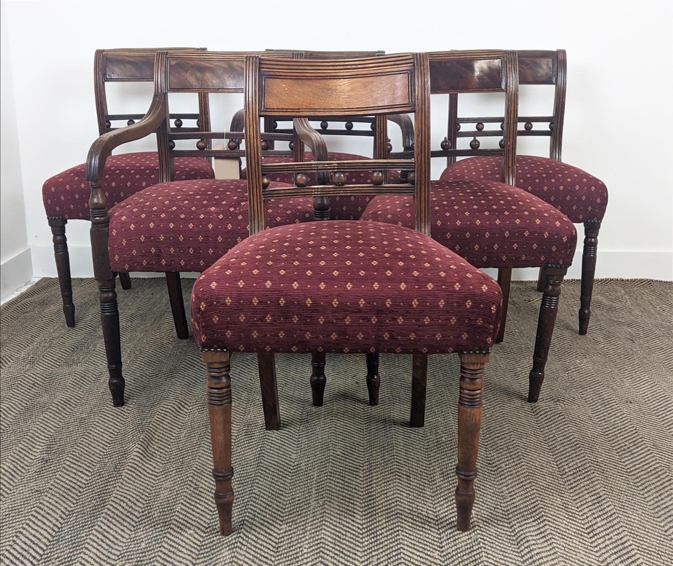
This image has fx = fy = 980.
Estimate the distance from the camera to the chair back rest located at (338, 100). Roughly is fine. About 1.9 m.
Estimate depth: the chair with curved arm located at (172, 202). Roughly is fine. It's about 2.1 m away.
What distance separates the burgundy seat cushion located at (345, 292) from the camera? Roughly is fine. It's 1.6 m away.
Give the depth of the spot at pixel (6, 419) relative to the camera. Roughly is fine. The depth is 2.2 m.
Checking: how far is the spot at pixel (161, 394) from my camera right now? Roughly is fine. The camera is 2.3 m from the spot at pixel (161, 394).
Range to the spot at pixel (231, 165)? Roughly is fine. Estimated at 2.4 m.
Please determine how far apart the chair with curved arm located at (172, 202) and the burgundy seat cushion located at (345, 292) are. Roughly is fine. approx 0.6 m
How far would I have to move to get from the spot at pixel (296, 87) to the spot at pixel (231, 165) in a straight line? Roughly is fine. Around 0.6 m.
